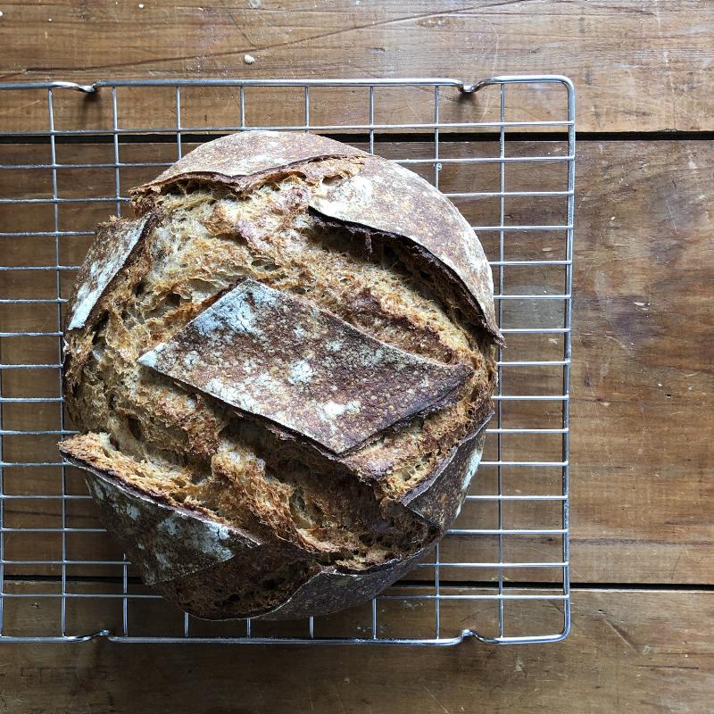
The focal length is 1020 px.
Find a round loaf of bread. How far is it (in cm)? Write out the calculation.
Position in the image: (281, 374)
Endpoints: (242, 617), (317, 138)
Span in the image = √((317 - 242)² + (617 - 138)²) = 485 px
Physical span ≈ 22.5 cm
Depth = focal length × physical span / span in the image = 1020 × 22.5 / 485 = 47.3 cm
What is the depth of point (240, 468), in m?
0.470
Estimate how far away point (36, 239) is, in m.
0.586
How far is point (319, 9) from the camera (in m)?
0.582
